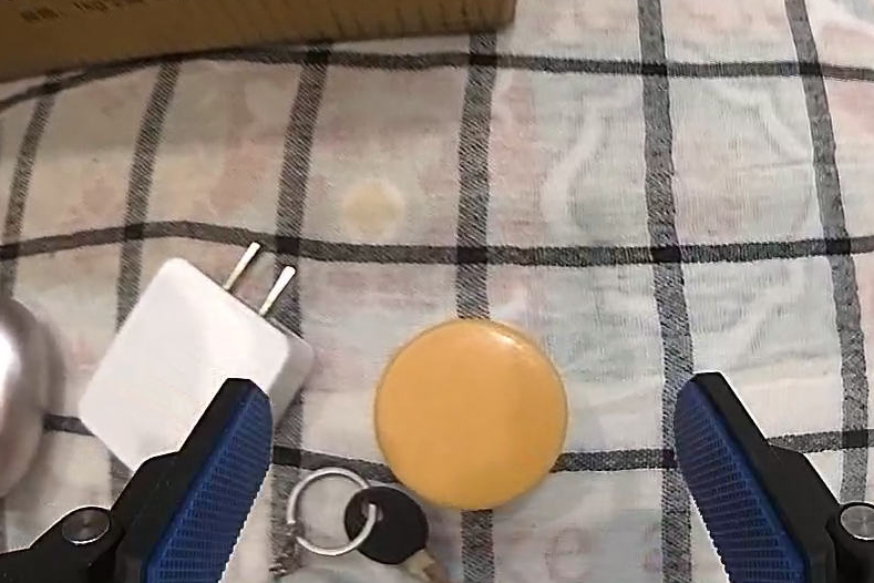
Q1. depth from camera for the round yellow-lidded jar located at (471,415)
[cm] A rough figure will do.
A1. Roughly 13cm.

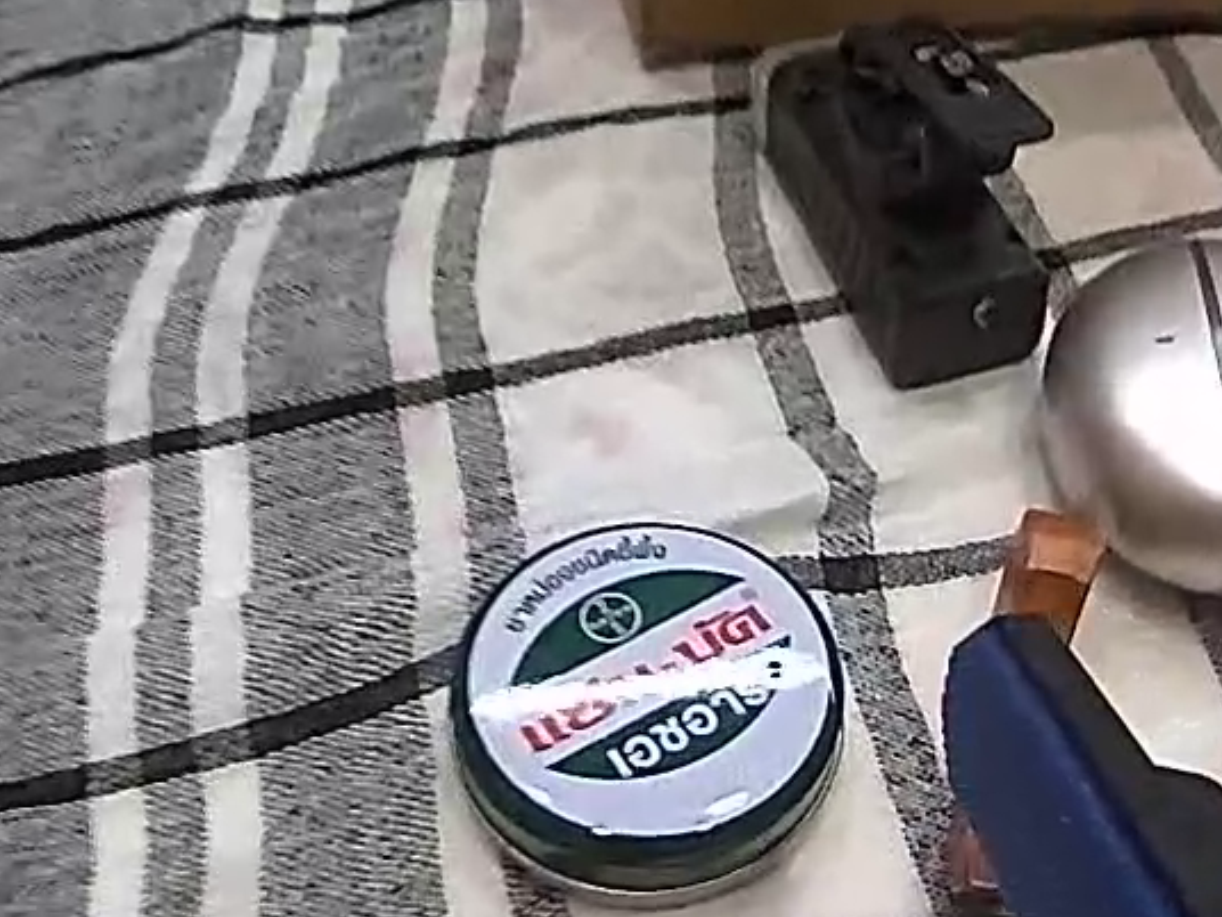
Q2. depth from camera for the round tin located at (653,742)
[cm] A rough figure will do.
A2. Roughly 16cm.

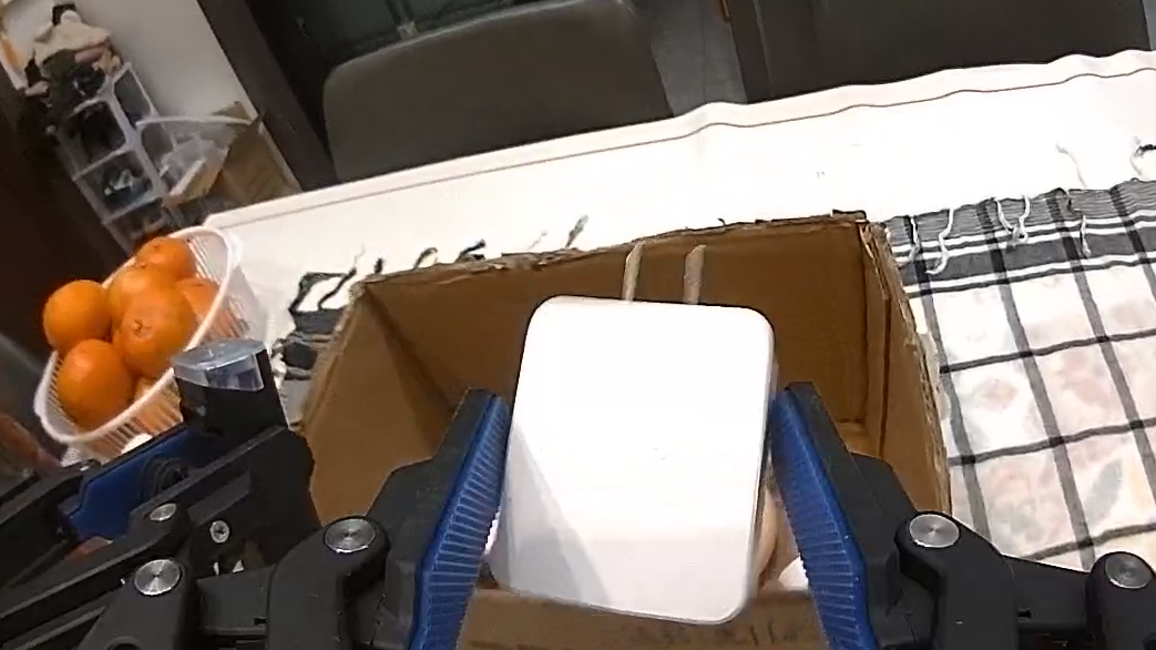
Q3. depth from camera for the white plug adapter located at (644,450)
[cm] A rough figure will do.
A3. Roughly 11cm.

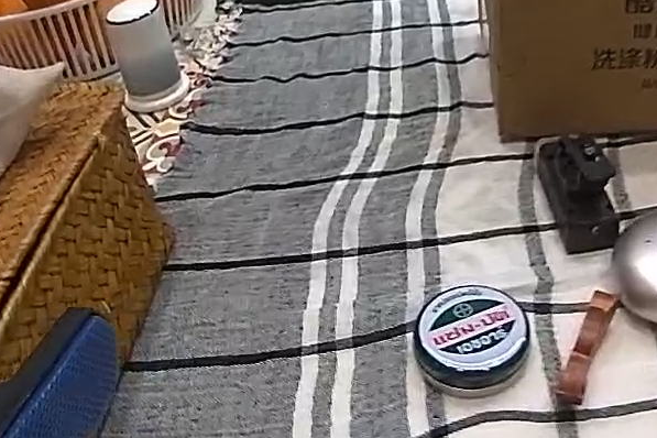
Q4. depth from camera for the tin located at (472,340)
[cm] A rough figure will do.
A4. Roughly 26cm.

